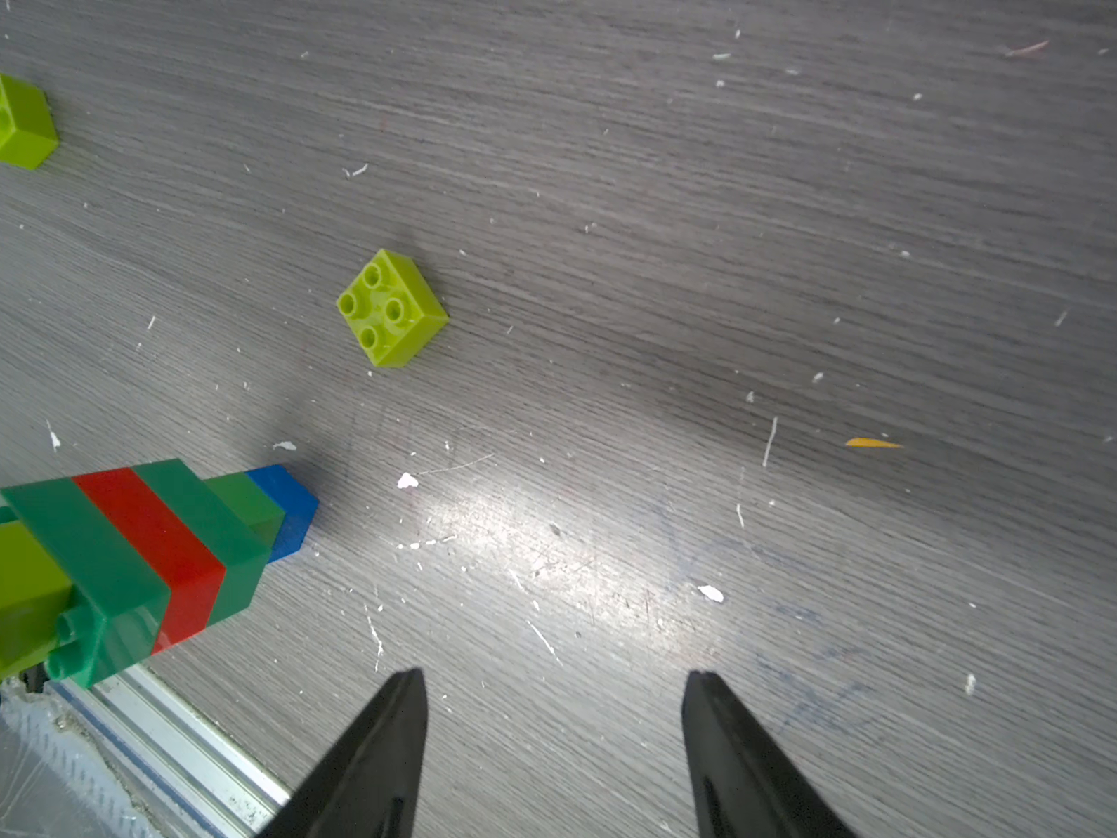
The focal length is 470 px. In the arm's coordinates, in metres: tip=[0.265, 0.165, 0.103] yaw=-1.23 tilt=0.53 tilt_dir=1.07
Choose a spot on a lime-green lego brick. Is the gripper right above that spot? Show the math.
Lime-green lego brick: pixel (388, 305)
Where the gripper would land: (656, 547)
Gap right in the image ≈ -0.106 m
Gap up in the image ≈ 0.087 m
Image right, in the arm's axes = (cos(yaw), sin(yaw)) = (cos(-1.23), sin(-1.23)) = (0.334, -0.942)
Image up, in the arm's axes = (-sin(yaw), cos(yaw)) = (0.942, 0.334)
Move = gap right × image right + gap up × image up = -0.106 × (0.334, -0.942) + 0.087 × (0.942, 0.334) = (0.047, 0.129) m
Goal = tip + move = (0.265, 0.165) + (0.047, 0.129) = (0.312, 0.294) m
Distance to move = √(0.047² + 0.129²) = 0.137 m
Lined up (within 0.02 m)? 0.137 ≥ 0.02, so no
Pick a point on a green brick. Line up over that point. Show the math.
Green brick: pixel (121, 595)
Where the gripper would land: (656, 547)
Gap right in the image ≈ -0.161 m
Gap up in the image ≈ -0.008 m
Image right, in the arm's axes = (cos(yaw), sin(yaw)) = (cos(-1.23), sin(-1.23)) = (0.334, -0.942)
Image up, in the arm's axes = (-sin(yaw), cos(yaw)) = (0.942, 0.334)
Move = gap right × image right + gap up × image up = -0.161 × (0.334, -0.942) + (-0.008) × (0.942, 0.334) = (-0.061, 0.149) m
Goal = tip + move = (0.265, 0.165) + (-0.061, 0.149) = (0.204, 0.314) m
Distance to move = √((-0.061)² + 0.149²) = 0.161 m
Lined up to begin with (within 0.02 m)? 0.161 ≥ 0.02, so no
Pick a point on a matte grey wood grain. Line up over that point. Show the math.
Matte grey wood grain: pixel (913, 235)
Where the gripper would land: (656, 547)
Gap right in the image ≈ 0.077 m
Gap up in the image ≈ 0.102 m
Image right, in the arm's axes = (cos(yaw), sin(yaw)) = (cos(-1.23), sin(-1.23)) = (0.334, -0.942)
Image up, in the arm's axes = (-sin(yaw), cos(yaw)) = (0.942, 0.334)
Move = gap right × image right + gap up × image up = 0.077 × (0.334, -0.942) + 0.102 × (0.942, 0.334) = (0.122, -0.038) m
Goal = tip + move = (0.265, 0.165) + (0.122, -0.038) = (0.387, 0.127) m
Distance to move = √(0.122² + (-0.038)²) = 0.128 m
Lined up to begin with (within 0.02 m)? 0.128 ≥ 0.02, so no
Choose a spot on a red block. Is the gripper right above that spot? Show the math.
Red block: pixel (117, 489)
Where the gripper would land: (656, 547)
Gap right in the image ≈ -0.194 m
Gap up in the image ≈ 0.020 m
Image right, in the arm's axes = (cos(yaw), sin(yaw)) = (cos(-1.23), sin(-1.23)) = (0.334, -0.942)
Image up, in the arm's axes = (-sin(yaw), cos(yaw)) = (0.942, 0.334)
Move = gap right × image right + gap up × image up = -0.194 × (0.334, -0.942) + 0.020 × (0.942, 0.334) = (-0.046, 0.189) m
Goal = tip + move = (0.265, 0.165) + (-0.046, 0.189) = (0.219, 0.354) m
Distance to move = √((-0.046)² + 0.189²) = 0.195 m
Lined up (within 0.02 m)? 0.195 ≥ 0.02, so no
